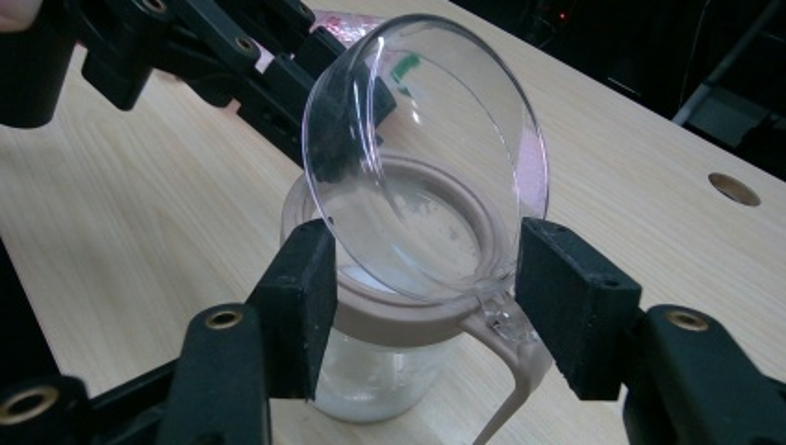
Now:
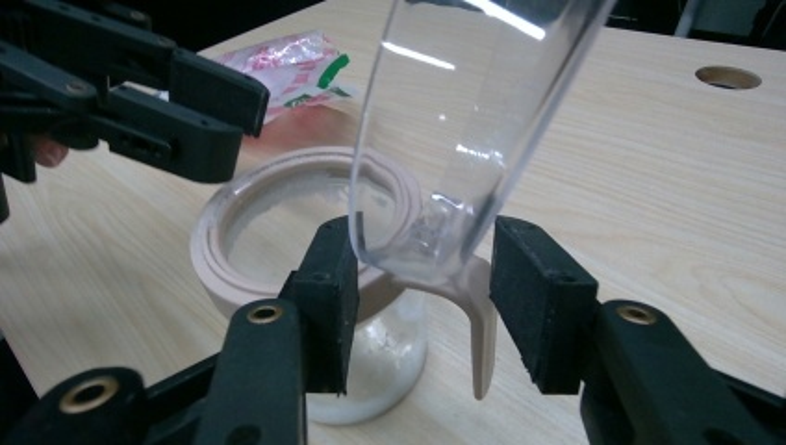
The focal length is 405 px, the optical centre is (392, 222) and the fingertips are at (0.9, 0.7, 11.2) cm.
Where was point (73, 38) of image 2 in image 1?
out of view
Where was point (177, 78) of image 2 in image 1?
[306, 54]
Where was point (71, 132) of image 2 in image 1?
[217, 87]
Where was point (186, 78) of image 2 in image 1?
[315, 57]
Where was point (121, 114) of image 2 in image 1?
[272, 84]
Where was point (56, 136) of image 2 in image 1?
[200, 86]
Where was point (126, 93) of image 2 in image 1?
[287, 66]
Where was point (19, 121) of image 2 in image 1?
[181, 62]
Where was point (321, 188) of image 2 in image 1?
[408, 194]
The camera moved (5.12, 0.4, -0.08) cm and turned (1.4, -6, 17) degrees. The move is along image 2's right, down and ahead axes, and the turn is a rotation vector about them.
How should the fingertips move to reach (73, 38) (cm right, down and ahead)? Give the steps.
Same point in image 1: out of view, so can't triangulate
Depth: about 15.5 cm
Right of the camera: about -12.4 cm
Down from the camera: about -7.1 cm
Offset = (right, down, depth) - fingertips = (-12.4, -7.1, 15.5) - (0.9, 0.7, 11.2) = (-13.3, -7.8, 4.3) cm
Between the fingers? no
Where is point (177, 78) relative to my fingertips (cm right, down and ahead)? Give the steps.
Same point in image 1: (306, 54)
Lens distortion: small
With the camera's turn undone = (306, 54) rotated by (-1.4, 6, -17) degrees = (307, 94)
Parallax in x = 307 - 177 = 130 px
Pixels from centre = 307 - 392 = -85 px
Depth = (focal length * move right - pixels from centre * move ahead) / parallax = (405 * 5.12 - (-85) * (-0.08)) / 130 = (2073.6 - 6.8) / 130 = 2066.8 / 130 = 15.9 cm
Right of the camera = (x - centre x) * depth / focal length = (177 - 392) * 15.9 / 405 = -8.4 cm
Down from the camera = (y - centre y) * depth / focal length = (78 - 222) * 15.9 / 405 = -5.7 cm
Offset = (right, down, depth) - fingertips = (-8.4, -5.7, 15.9) - (0.9, 0.7, 11.2) = (-9.3, -6.4, 4.7) cm
Between the fingers? no
